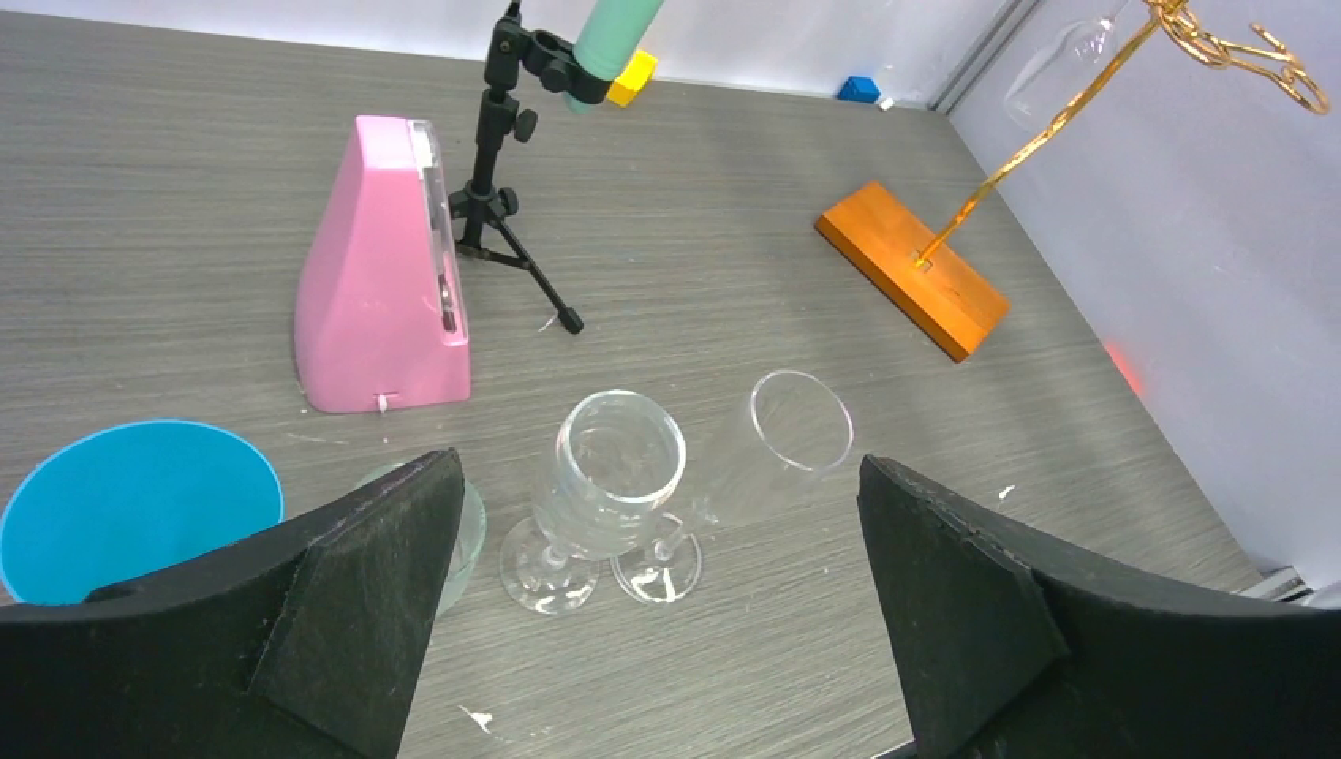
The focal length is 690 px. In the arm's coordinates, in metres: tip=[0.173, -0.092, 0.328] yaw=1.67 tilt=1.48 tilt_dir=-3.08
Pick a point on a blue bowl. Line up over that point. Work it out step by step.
Blue bowl: at (155, 490)
Where the gripper would land: (480, 703)
Gap right in the picture: about -0.158 m
Gap up in the picture: about 0.055 m
Picture right, in the arm's axes = (cos(yaw), sin(yaw)) = (cos(1.67), sin(1.67)) = (-0.099, 0.995)
Picture up, in the arm's axes = (-sin(yaw), cos(yaw)) = (-0.995, -0.099)
Move = gap right * picture right + gap up * picture up = -0.158 * (-0.099, 0.995) + 0.055 * (-0.995, -0.099) = (-0.039, -0.163) m
New position = tip + move = (0.173, -0.092) + (-0.039, -0.163) = (0.134, -0.255) m
Distance to move = sqrt((-0.039)^2 + (-0.163)^2) = 0.168 m
Lined up to begin with (within 0.02 m)? 0.168 >= 0.02, so no
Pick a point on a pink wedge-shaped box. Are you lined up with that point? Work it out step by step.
Pink wedge-shaped box: at (378, 315)
Where the gripper would land: (480, 703)
Gap right in the picture: about -0.098 m
Gap up in the picture: about 0.188 m
Picture right, in the arm's axes = (cos(yaw), sin(yaw)) = (cos(1.67), sin(1.67)) = (-0.099, 0.995)
Picture up, in the arm's axes = (-sin(yaw), cos(yaw)) = (-0.995, -0.099)
Move = gap right * picture right + gap up * picture up = -0.098 * (-0.099, 0.995) + 0.188 * (-0.995, -0.099) = (-0.177, -0.116) m
New position = tip + move = (0.173, -0.092) + (-0.177, -0.116) = (-0.004, -0.208) m
Distance to move = sqrt((-0.177)^2 + (-0.116)^2) = 0.212 m
Lined up (within 0.02 m)? 0.212 >= 0.02, so no
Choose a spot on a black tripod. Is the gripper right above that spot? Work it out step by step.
Black tripod: at (538, 51)
Where the gripper would land: (480, 703)
Gap right in the picture: about -0.039 m, after correcting for the viewing angle (in raw pixels, the point is right of the landing spot)
Gap up in the picture: about 0.322 m
Picture right, in the arm's axes = (cos(yaw), sin(yaw)) = (cos(1.67), sin(1.67)) = (-0.099, 0.995)
Picture up, in the arm's axes = (-sin(yaw), cos(yaw)) = (-0.995, -0.099)
Move = gap right * picture right + gap up * picture up = -0.039 * (-0.099, 0.995) + 0.322 * (-0.995, -0.099) = (-0.317, -0.071) m
New position = tip + move = (0.173, -0.092) + (-0.317, -0.071) = (-0.144, -0.163) m
Distance to move = sqrt((-0.317)^2 + (-0.071)^2) = 0.325 m
Lined up (within 0.02 m)? 0.325 >= 0.02, so no
